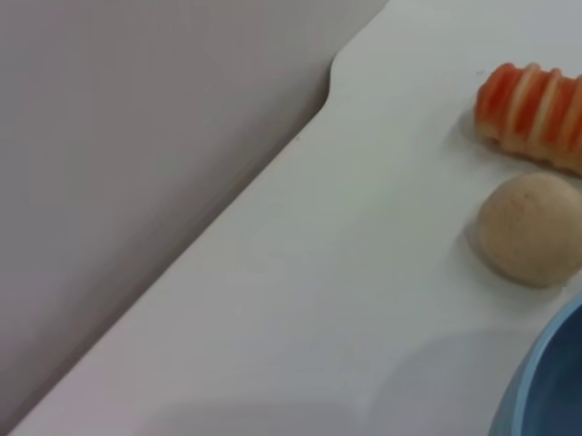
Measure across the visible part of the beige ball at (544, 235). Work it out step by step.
True size ≈ 5.8 cm
Edges: (493, 191), (581, 267)
Size in the image = sqrt((581 - 493)^2 + (267 - 191)^2) = 116 px
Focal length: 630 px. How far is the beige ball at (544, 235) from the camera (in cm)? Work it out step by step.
Distance = focal length * true size / size in the image = 630 * 5.8 / 116 = 31.5 cm
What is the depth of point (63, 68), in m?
0.278
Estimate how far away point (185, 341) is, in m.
0.336
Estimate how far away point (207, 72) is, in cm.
36.1
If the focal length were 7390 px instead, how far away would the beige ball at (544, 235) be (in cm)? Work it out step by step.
Distance = focal length * true size / size in the image = 7390 * 5.8 / 116 = 369.5 cm
